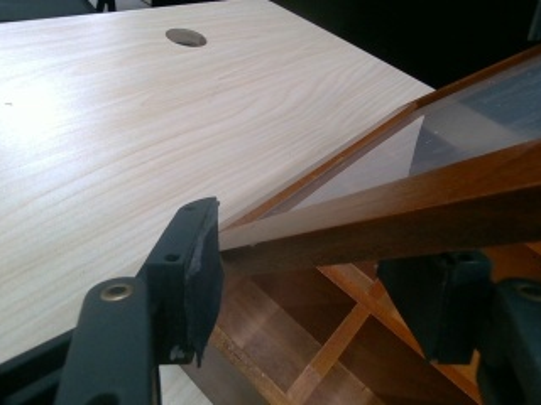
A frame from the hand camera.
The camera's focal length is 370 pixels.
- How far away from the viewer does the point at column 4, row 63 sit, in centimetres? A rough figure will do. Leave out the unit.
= 31
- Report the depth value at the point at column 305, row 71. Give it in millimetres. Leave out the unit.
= 462
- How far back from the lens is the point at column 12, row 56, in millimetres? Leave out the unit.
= 326
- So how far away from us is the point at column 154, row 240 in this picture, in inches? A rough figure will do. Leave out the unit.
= 9
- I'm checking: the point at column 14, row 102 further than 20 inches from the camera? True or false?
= False.
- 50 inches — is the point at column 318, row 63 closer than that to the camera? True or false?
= True.
